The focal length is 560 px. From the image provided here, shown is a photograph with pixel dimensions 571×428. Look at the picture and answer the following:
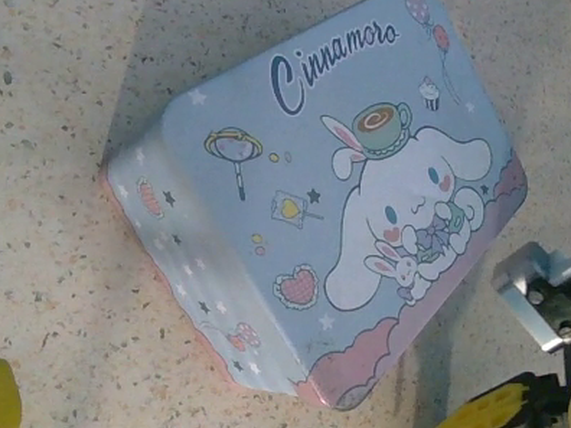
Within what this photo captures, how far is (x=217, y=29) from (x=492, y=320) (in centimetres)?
25.7

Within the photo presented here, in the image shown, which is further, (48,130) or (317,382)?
(48,130)

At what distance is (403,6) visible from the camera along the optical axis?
0.259 metres

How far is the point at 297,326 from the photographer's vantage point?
0.647 feet

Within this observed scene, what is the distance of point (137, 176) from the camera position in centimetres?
20.9

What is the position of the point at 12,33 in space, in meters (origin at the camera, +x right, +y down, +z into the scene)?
(-0.115, -0.076, 0.230)

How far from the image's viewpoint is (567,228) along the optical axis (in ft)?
1.487

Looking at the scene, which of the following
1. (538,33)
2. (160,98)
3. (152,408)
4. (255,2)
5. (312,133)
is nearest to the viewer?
(312,133)

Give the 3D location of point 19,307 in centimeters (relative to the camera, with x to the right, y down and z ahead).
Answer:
(-10.2, 3.6, 21.7)

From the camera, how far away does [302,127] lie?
21.2 cm

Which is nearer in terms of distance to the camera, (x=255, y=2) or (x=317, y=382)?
(x=317, y=382)

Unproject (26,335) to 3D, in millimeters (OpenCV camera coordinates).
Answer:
(-99, 46, 217)

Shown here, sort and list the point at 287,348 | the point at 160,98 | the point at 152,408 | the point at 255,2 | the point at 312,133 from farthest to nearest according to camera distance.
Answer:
the point at 255,2, the point at 160,98, the point at 152,408, the point at 312,133, the point at 287,348

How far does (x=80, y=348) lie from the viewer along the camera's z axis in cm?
22.7

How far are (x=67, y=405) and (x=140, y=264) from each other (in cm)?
6.2

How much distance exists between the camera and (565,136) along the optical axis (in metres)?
0.478

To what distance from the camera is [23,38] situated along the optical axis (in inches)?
9.15

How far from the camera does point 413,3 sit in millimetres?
264

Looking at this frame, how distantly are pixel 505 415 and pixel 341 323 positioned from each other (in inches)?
4.51

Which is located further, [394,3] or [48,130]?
[394,3]

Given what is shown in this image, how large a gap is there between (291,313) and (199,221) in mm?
45

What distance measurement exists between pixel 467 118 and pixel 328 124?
3.58 inches

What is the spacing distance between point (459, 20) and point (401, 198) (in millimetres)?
241
